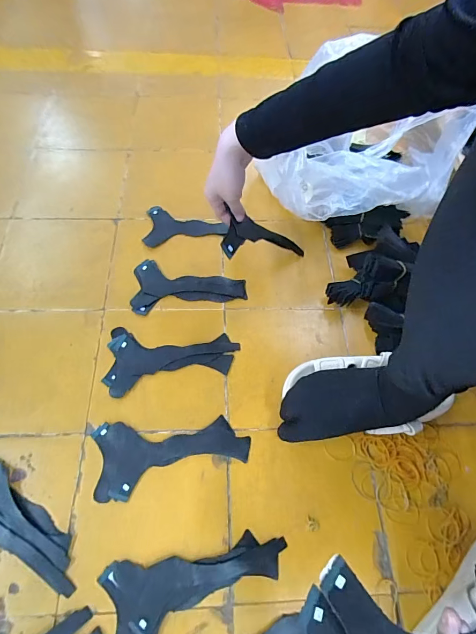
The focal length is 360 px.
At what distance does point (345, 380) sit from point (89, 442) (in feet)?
1.189

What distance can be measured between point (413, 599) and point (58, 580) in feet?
1.387

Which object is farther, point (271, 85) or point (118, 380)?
point (271, 85)

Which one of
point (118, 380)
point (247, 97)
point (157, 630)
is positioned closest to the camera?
point (157, 630)

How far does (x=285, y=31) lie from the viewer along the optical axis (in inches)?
44.45

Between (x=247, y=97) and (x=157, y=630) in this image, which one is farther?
(x=247, y=97)

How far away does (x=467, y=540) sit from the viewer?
0.467 meters

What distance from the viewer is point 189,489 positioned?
471mm

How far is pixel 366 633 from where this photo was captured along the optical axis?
0.241 m

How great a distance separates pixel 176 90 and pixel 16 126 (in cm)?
36.9

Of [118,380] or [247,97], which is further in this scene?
[247,97]

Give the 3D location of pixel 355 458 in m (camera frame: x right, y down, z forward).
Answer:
(0.166, 0.201, 0.503)

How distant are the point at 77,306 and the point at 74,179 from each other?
29.2cm

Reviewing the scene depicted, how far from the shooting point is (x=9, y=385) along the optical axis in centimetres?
52.4

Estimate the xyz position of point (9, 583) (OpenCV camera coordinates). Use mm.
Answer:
(-263, 308, 410)

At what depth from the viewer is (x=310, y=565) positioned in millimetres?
440

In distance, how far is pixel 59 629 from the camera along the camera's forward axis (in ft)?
1.284

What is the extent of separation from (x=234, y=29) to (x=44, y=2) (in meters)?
0.552

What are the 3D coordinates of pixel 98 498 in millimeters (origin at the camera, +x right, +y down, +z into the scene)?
(-180, 234, 459)

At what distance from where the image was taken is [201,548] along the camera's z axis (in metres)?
0.439

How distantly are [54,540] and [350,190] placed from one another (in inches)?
24.46

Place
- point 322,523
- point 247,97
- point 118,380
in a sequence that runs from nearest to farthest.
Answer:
point 322,523
point 118,380
point 247,97

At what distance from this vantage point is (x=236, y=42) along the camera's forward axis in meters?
1.098
